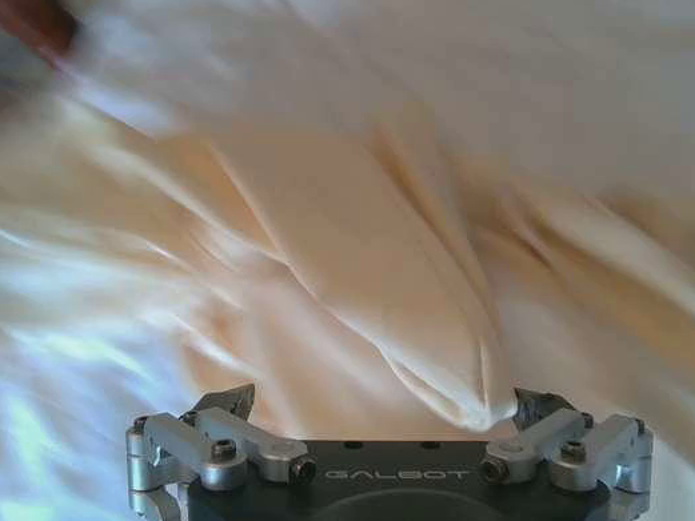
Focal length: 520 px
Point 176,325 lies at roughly 39 centimeters from the camera.
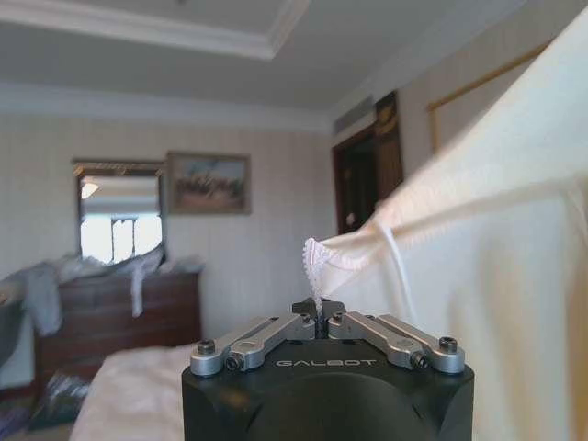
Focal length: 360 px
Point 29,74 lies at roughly 280 centimeters from the camera.
